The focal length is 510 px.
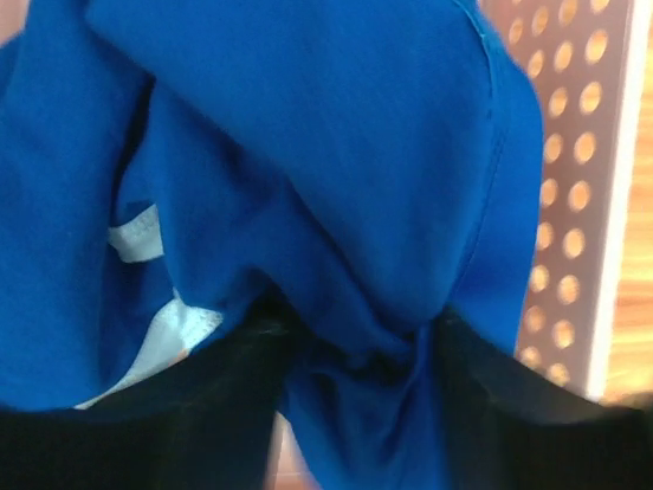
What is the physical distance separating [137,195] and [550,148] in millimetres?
127

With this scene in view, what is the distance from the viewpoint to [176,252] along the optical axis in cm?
11.7

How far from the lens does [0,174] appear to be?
0.110 meters

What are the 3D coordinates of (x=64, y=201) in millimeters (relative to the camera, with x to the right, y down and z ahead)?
(-54, -9, 113)

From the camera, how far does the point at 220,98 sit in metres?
0.105

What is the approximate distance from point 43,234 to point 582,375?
14.8cm

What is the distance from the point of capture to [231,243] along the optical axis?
0.118m

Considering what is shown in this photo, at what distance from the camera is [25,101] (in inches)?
4.31

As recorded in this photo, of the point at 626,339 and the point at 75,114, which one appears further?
the point at 626,339

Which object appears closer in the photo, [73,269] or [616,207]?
[73,269]

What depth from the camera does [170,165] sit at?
0.369 feet

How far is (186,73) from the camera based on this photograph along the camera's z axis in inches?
4.15

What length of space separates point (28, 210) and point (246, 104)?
0.050 m

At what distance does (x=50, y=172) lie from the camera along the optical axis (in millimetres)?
111

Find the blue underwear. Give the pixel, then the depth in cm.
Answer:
[299,137], 10.7 cm

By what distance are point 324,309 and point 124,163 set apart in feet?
0.183

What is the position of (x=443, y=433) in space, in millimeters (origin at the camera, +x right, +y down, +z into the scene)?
(26, 42, 111)

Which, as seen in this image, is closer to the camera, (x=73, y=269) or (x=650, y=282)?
(x=73, y=269)
